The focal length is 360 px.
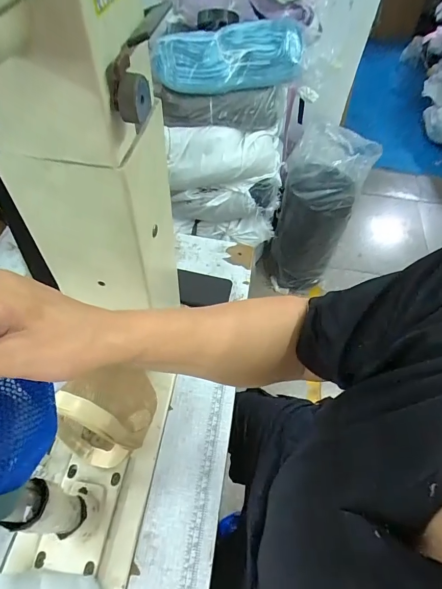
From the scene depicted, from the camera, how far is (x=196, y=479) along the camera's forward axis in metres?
0.594

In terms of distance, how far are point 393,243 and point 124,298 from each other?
5.906 feet

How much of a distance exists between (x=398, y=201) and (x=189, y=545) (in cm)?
211.0

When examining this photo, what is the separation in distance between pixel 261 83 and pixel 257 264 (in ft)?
2.422

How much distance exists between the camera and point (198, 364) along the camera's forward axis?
0.314 m

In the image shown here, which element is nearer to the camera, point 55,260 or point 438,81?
point 55,260

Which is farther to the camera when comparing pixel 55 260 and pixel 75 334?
pixel 55 260

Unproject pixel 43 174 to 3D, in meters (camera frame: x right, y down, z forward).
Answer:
(-0.178, -0.120, 0.357)

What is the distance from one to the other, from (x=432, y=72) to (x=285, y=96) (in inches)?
60.92

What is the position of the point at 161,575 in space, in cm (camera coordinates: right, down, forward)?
(-8.7, 40.9, 51.9)

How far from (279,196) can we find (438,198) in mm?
1304

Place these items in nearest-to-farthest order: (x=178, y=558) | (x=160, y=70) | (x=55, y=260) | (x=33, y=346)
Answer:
(x=33, y=346) → (x=55, y=260) → (x=178, y=558) → (x=160, y=70)

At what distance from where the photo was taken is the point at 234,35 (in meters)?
0.916

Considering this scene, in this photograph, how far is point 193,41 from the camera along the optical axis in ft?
3.218

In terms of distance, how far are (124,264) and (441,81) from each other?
2.400m

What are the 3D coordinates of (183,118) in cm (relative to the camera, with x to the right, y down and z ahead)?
(-12.3, -57.5, 116.6)

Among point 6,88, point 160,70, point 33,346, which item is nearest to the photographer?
point 33,346

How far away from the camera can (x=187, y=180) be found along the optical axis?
1278 millimetres

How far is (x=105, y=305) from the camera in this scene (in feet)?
1.737

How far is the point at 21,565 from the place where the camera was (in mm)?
497

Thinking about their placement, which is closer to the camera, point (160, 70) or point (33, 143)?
point (33, 143)

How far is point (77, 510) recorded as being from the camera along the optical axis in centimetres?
46.3

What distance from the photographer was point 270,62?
0.980 m
